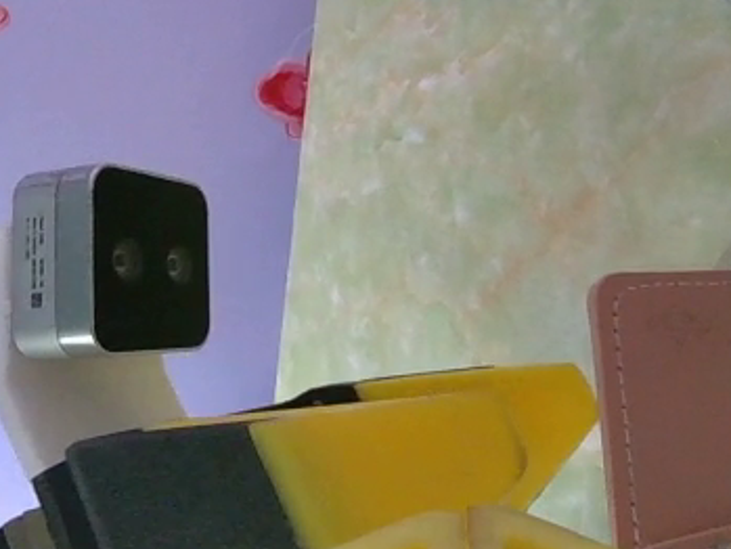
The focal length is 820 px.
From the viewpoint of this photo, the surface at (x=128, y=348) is 18.5 cm away.
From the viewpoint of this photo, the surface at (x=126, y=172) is 18.8 cm away.
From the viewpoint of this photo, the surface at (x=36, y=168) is 52.2 cm away.
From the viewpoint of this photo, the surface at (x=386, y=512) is 12.7 cm away.
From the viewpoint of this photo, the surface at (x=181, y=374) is 59.2 cm away.
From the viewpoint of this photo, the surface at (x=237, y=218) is 57.9 cm away.
